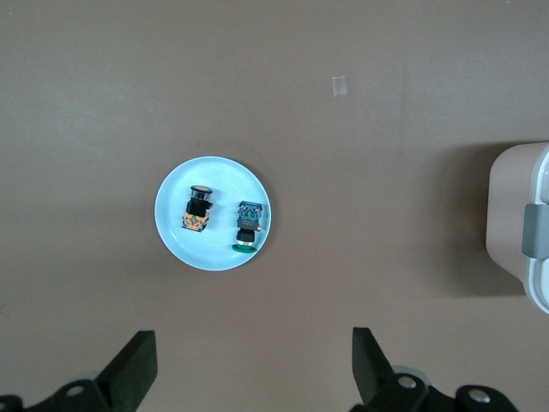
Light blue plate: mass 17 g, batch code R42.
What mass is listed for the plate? The plate's listed mass is 17 g.
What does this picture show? It shows two small components on a light blue plate, with a pale container partly in view to the right and dark gripper fingers at the bottom.
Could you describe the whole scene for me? A round light blue plate sits on a plain greyish-brown surface and holds two small components, one black and orange and the other blue, black and green. At the right edge is part of a pale container with a grey-blue latch. Two dark gripper fingers reach in from the bottom of the view.
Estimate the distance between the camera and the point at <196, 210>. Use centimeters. approximately 51.0 cm
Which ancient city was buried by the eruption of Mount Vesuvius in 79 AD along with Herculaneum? Pompeii was buried by that eruption.
